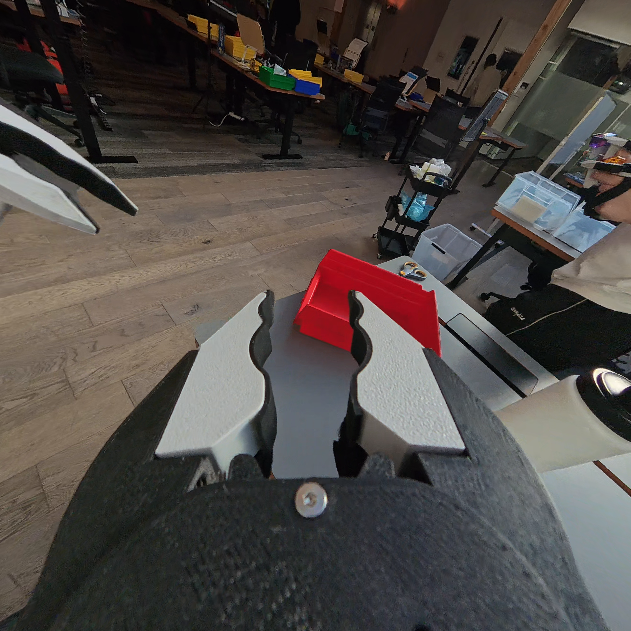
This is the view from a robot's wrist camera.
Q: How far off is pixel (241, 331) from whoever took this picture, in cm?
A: approx. 10 cm
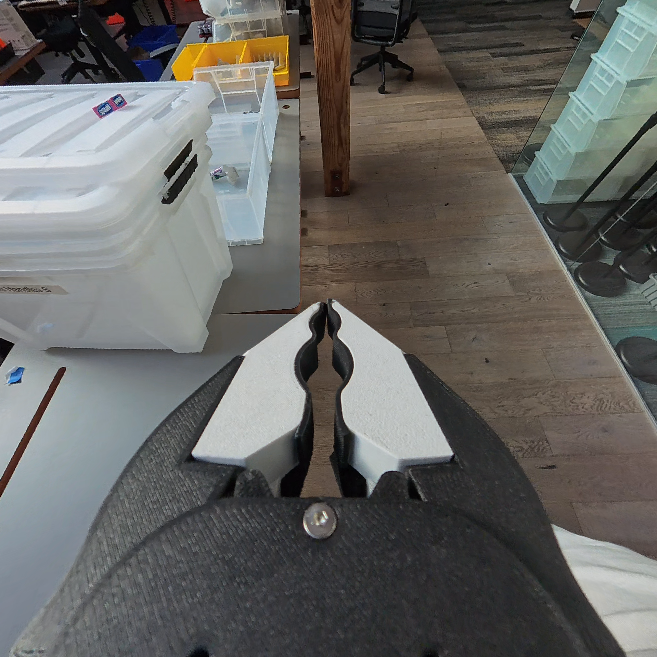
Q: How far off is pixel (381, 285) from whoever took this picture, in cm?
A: approx. 167 cm
